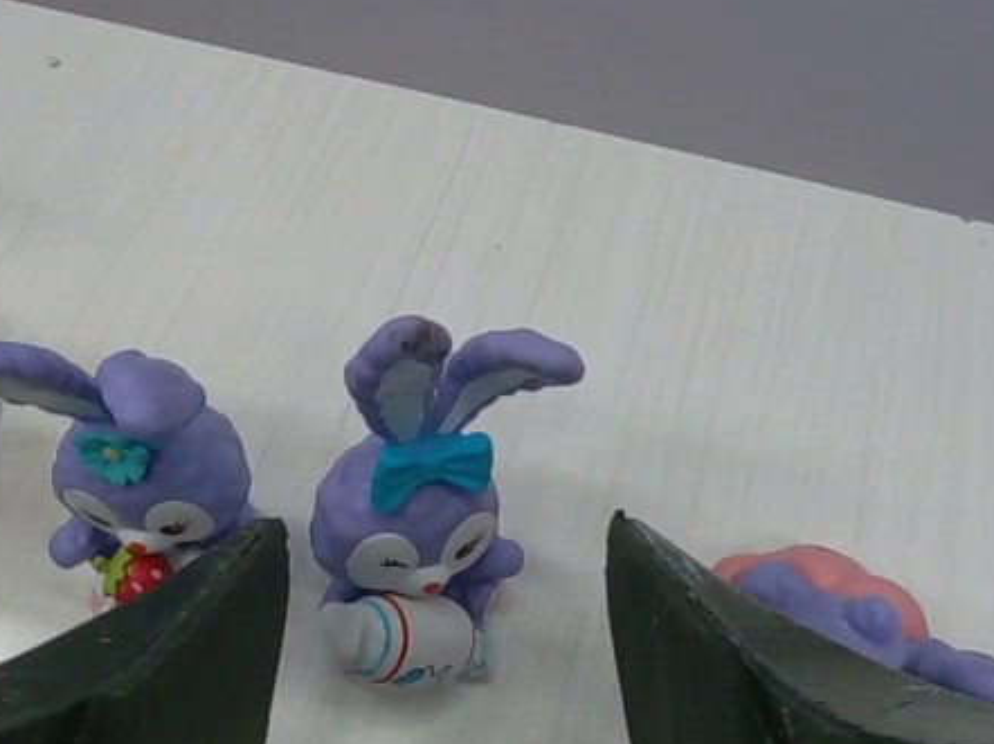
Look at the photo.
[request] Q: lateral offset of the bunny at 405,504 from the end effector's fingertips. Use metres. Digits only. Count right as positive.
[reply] -0.007
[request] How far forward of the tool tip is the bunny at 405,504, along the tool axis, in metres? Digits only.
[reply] 0.006
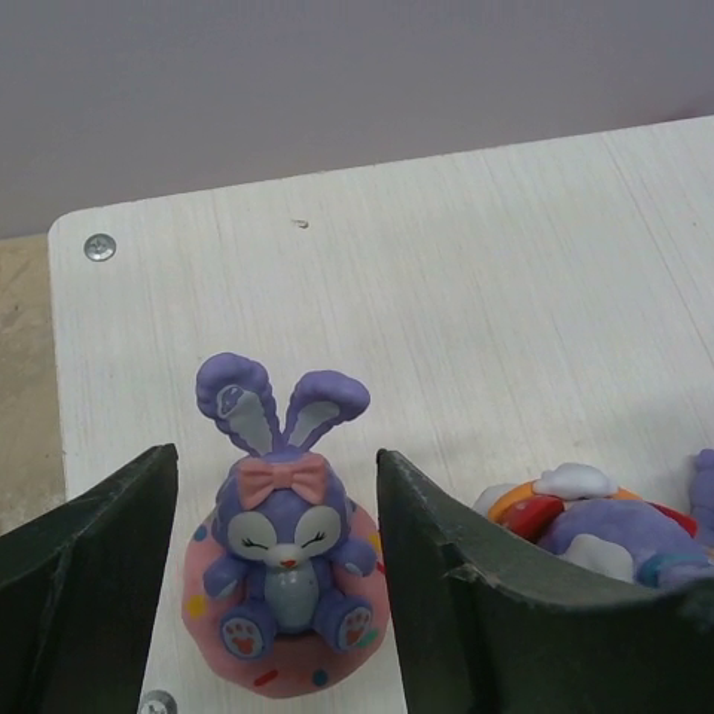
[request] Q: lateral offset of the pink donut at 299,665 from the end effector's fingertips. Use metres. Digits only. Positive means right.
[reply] +0.006
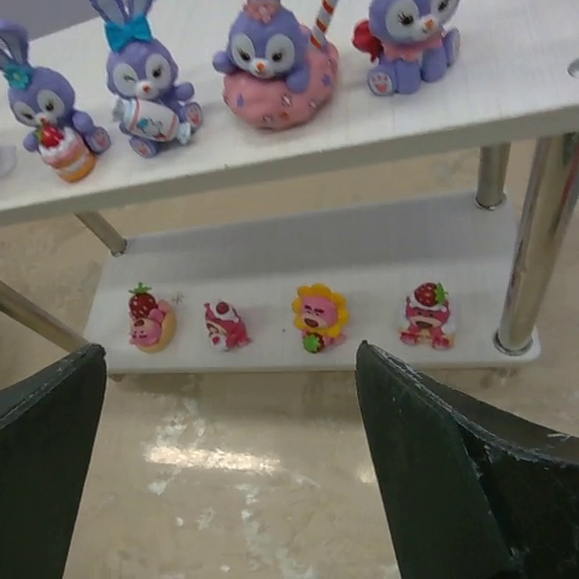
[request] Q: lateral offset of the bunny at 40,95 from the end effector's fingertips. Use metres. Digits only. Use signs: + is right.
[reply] -0.104
